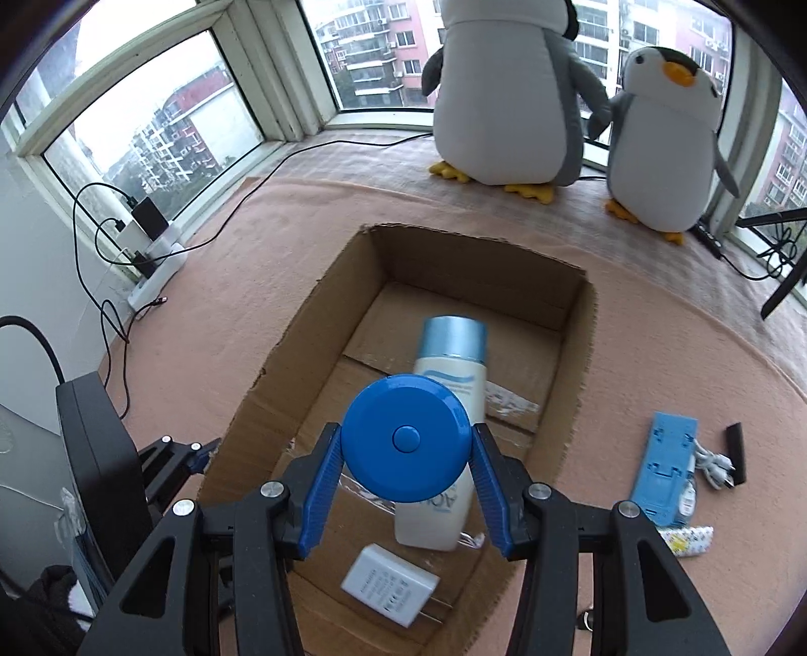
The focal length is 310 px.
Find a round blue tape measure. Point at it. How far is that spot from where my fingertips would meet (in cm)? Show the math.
Where the fingertips would meet: at (407, 436), depth ~ 12.9 cm
Round blue tape measure: at (407, 429), depth ~ 11.1 cm
Forward = object depth - fingertip depth = 11.1 - 12.9 = -1.8 cm
Right of the fingertips ~ 0.0 cm
Down from the fingertips ~ -0.8 cm
Distance = sqrt(forward**2 + right**2 + down**2) = sqrt((-1.8)**2 + 0.0**2 + (-0.8)**2) = 2.0 cm
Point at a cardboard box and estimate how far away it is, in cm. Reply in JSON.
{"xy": [357, 329], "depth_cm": 24.6}
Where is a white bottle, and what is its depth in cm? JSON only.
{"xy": [452, 342], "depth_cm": 18.7}
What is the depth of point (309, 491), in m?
0.08
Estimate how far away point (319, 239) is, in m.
0.32
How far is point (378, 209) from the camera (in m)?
0.32
